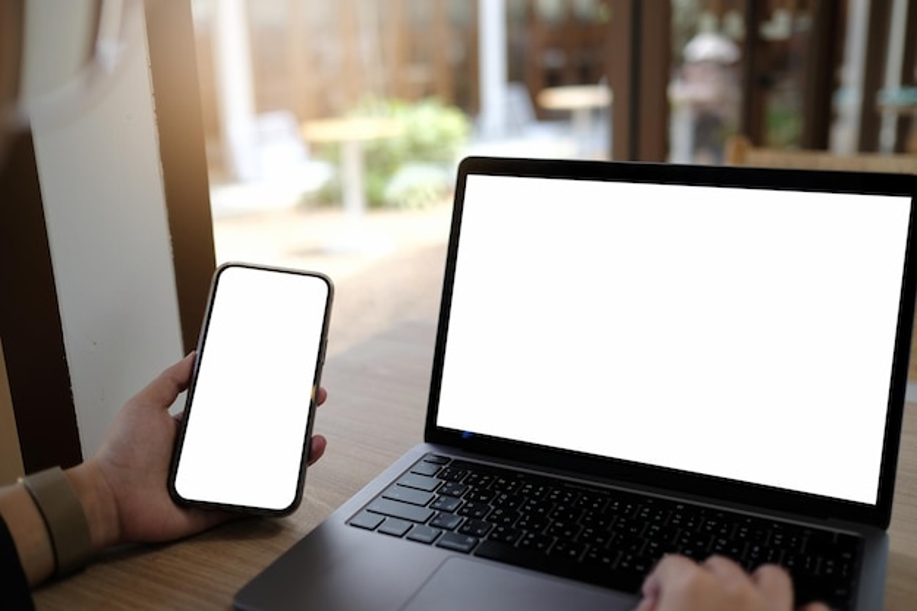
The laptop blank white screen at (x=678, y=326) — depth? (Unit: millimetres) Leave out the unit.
719

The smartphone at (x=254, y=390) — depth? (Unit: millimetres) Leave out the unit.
745

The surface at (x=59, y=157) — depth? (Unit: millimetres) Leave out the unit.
779

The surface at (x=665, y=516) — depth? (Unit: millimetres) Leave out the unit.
693

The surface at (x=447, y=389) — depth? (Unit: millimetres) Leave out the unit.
776

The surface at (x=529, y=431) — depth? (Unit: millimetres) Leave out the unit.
752

